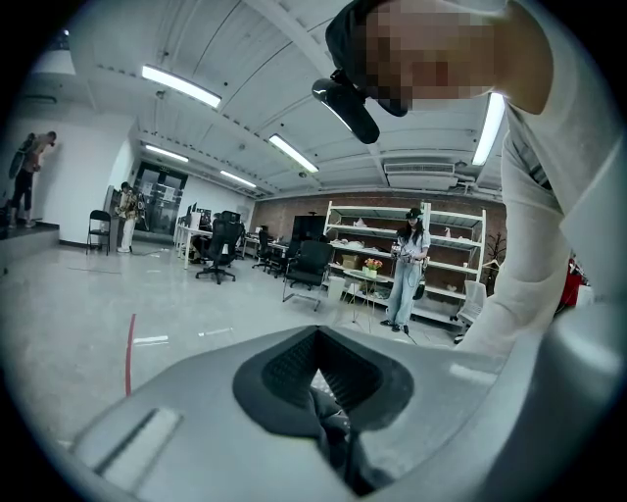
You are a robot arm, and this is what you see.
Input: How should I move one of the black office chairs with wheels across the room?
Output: Hold it by the backrest and roll it slowly, keeping clear of people and furniture.
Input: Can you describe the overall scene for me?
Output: This is a fisheye view of a large indoor room with a glossy pale floor, long ceiling lights and a brick wall at the back. There are office chairs, desks and white shelves, and several people are spread around the room. Someone with a blurred face and a dark cap leans in close to the camera.
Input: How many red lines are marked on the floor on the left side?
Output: Just one.
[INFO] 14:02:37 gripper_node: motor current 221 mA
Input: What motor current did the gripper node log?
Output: The gripper node logged a motor current of 221 mA.
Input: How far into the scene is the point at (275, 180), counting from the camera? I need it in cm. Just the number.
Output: 480
